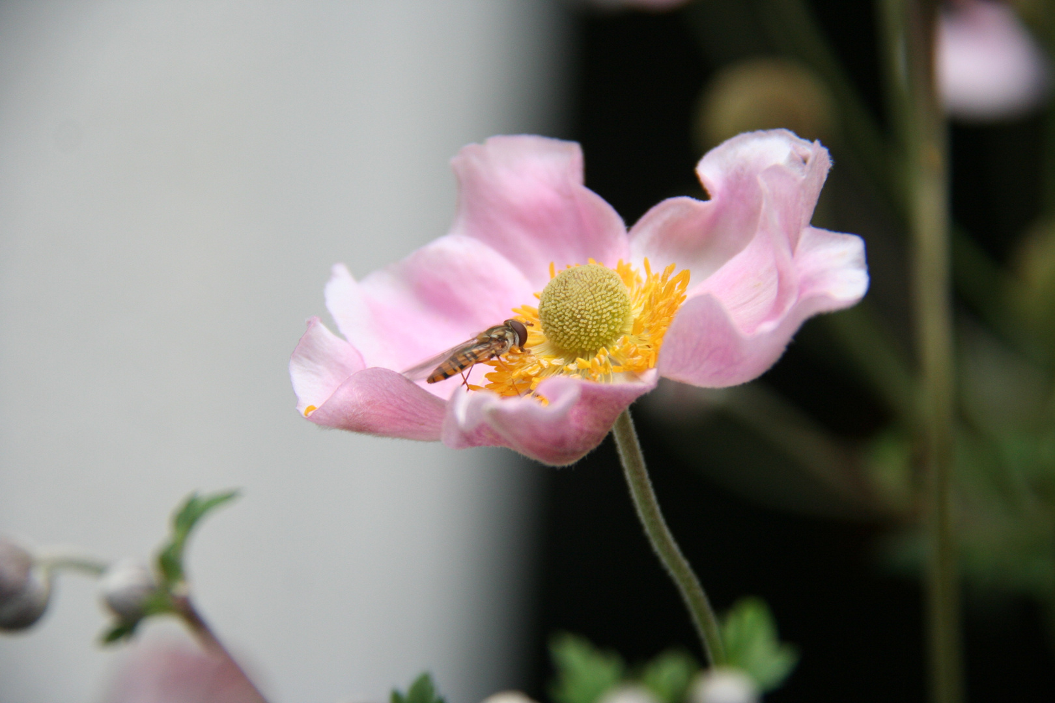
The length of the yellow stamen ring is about 0.022 m.
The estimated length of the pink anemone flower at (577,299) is 0.056 m.
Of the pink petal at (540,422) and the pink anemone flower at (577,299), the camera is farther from the pink anemone flower.
